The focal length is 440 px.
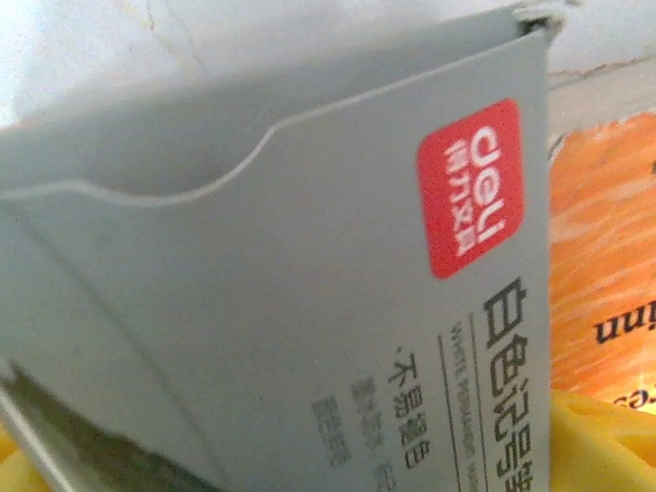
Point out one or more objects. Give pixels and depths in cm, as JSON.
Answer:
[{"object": "red label", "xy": [471, 189], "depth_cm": 5.5}]

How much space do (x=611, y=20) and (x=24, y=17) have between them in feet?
0.32

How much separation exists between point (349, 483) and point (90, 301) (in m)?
0.04

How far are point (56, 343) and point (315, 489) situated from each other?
3.9 centimetres

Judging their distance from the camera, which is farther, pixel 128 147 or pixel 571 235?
pixel 571 235

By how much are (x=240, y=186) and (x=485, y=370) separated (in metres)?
0.04

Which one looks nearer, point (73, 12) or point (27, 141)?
point (27, 141)

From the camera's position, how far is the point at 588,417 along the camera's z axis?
7.5 cm

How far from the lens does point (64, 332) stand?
0.156 feet

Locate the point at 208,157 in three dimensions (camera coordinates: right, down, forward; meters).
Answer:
(-0.013, -0.010, 0.049)

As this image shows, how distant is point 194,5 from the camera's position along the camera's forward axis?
0.07m

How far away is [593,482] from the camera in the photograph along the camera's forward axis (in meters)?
0.07

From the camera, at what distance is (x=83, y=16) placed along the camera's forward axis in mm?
67

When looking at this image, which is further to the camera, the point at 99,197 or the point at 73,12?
the point at 73,12

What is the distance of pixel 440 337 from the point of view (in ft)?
0.20

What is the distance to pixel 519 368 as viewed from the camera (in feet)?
0.22

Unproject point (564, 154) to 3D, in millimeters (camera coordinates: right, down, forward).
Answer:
(40, -15, 74)

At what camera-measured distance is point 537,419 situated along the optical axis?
7.4 cm
